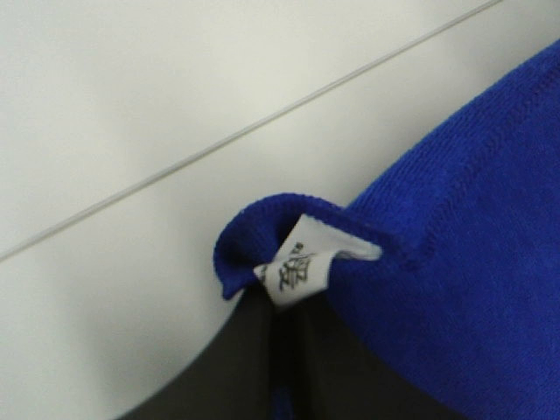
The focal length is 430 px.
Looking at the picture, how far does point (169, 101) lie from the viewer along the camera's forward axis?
26.1 centimetres

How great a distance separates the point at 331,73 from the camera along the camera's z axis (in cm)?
27.4

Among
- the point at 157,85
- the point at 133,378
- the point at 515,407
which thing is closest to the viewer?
the point at 515,407

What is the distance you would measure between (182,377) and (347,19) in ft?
0.876

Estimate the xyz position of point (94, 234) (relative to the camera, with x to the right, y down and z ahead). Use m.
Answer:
(-0.098, 0.023, 0.231)

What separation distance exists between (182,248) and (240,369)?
0.163 m

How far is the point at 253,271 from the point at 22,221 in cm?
18.4

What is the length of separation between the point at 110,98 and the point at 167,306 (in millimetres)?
129

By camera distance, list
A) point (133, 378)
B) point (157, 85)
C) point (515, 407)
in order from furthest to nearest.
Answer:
point (157, 85) → point (133, 378) → point (515, 407)

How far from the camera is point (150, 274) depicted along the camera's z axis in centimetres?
22.4

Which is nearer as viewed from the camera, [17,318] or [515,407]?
[515,407]

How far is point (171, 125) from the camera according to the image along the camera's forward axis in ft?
0.840

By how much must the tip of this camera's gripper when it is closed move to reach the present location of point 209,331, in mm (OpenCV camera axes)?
(-34, 37, 93)

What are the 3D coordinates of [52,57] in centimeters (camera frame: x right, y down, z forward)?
(-14.0, -8.2, 26.9)

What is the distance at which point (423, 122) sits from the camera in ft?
0.860

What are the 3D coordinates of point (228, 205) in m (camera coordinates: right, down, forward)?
(-0.028, 0.008, 0.239)

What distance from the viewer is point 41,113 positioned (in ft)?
0.838

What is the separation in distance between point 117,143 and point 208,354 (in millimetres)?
198

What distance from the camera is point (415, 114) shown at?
0.263 metres

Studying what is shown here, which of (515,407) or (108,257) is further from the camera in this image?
(108,257)

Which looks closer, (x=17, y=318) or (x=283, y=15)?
(x=17, y=318)

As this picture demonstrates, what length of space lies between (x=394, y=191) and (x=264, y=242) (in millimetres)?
41

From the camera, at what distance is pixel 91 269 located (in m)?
0.224

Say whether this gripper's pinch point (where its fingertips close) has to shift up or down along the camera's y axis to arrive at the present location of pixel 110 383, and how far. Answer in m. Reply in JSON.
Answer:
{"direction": "down", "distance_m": 0.058}

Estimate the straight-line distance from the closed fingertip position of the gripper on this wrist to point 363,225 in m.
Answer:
0.032

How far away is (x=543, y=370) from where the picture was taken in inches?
5.83

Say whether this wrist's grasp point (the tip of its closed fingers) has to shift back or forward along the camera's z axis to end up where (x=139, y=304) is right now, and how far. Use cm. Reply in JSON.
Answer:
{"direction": "forward", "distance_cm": 9.7}
